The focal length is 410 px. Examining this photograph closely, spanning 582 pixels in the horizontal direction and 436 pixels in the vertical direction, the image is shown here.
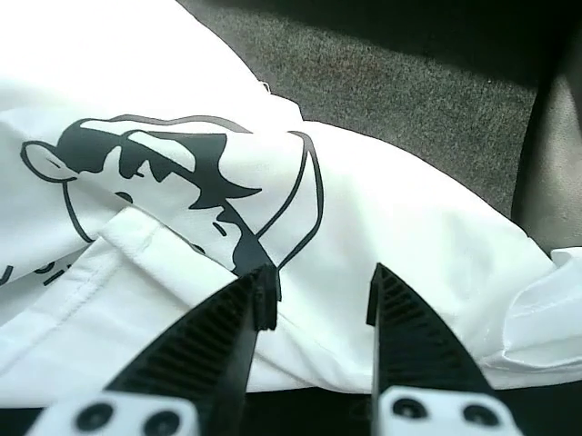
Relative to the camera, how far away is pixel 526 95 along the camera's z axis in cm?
22.2

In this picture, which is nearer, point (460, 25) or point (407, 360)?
point (407, 360)

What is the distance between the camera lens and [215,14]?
0.22m

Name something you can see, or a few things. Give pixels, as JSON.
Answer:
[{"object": "white shirt", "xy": [300, 227]}]

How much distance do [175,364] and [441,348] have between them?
0.06 meters

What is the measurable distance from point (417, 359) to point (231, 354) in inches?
1.68

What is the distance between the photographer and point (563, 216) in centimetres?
22.1

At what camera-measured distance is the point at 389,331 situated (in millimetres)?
103

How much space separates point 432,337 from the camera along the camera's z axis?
0.333ft

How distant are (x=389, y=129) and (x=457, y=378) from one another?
158 mm

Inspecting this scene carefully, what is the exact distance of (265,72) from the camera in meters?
0.22

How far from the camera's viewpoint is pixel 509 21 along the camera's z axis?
8.71 inches

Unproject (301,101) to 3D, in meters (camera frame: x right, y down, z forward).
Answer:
(0.001, -0.063, 0.220)

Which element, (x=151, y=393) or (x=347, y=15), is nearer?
(x=151, y=393)

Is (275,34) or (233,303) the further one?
(275,34)

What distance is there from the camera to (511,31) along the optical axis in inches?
8.72

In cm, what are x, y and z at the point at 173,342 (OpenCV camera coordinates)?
(-3.0, 2.9, 9.7)
